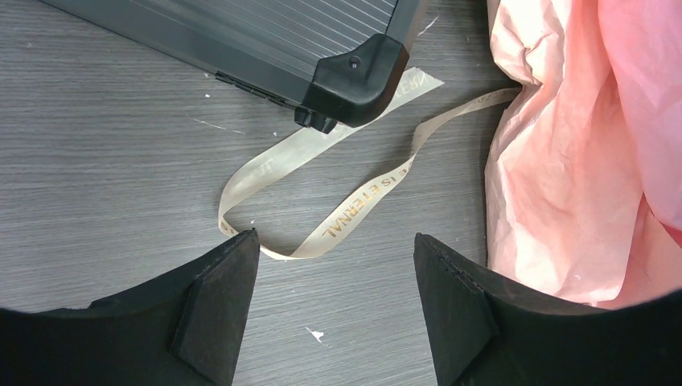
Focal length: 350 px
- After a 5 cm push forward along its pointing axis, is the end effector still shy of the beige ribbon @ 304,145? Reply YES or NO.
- YES
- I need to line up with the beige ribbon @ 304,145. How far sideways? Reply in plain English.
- It's 2.6 cm left.
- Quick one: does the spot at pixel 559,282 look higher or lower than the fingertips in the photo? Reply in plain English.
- The spot at pixel 559,282 is lower in the photo.
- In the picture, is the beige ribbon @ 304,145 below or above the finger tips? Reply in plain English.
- In the picture, the beige ribbon @ 304,145 is above the finger tips.
